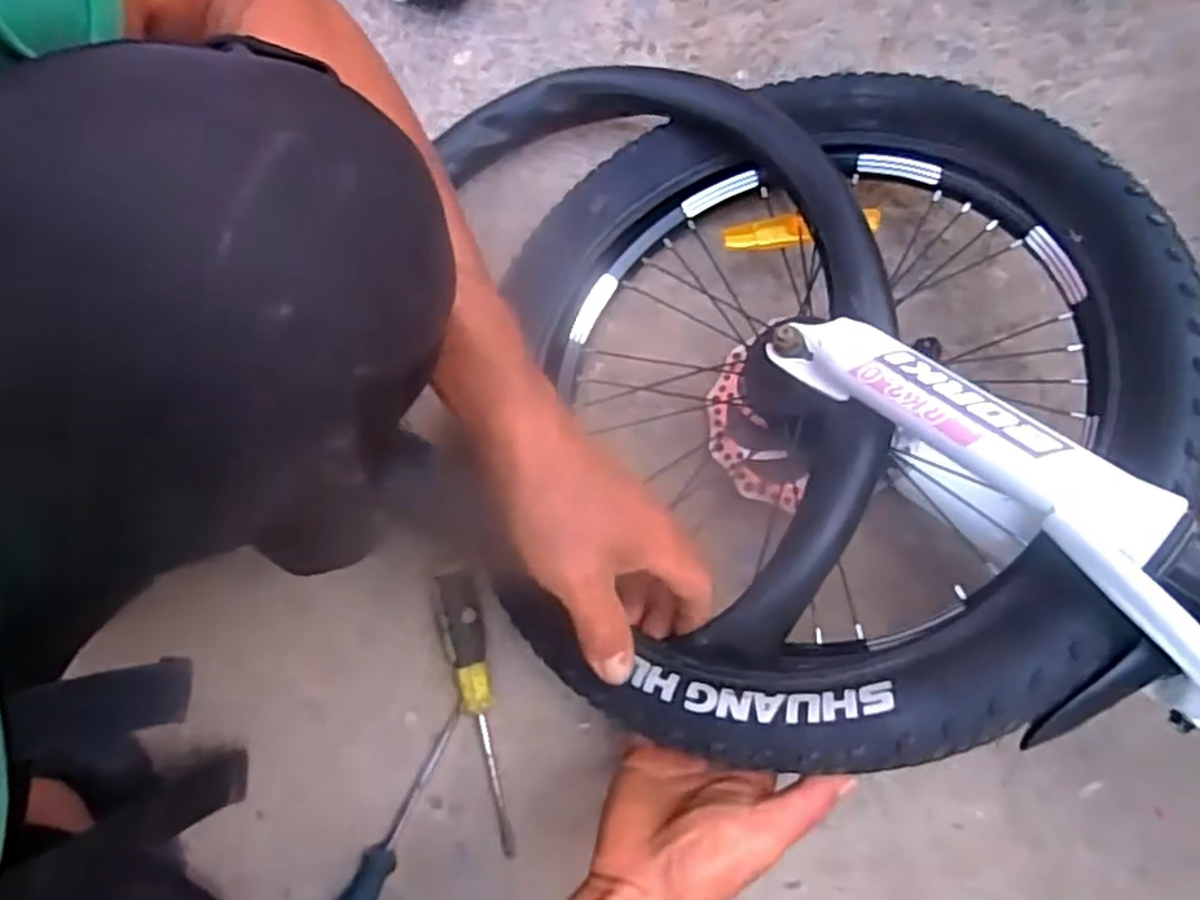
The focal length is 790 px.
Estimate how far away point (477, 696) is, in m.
0.523
